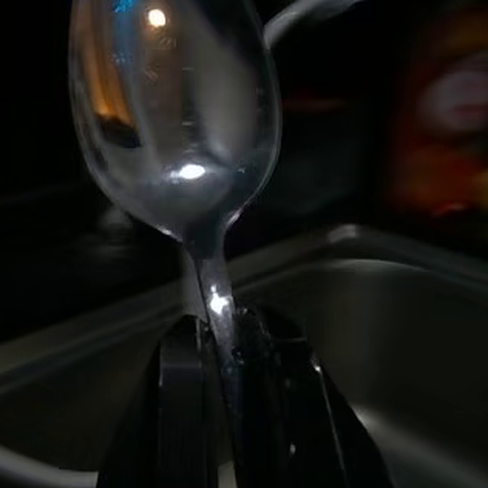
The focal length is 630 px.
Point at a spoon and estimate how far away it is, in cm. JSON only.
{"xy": [173, 85], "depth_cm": 13.2}
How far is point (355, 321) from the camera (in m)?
0.577
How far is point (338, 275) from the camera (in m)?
0.568
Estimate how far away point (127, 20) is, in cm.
13.2
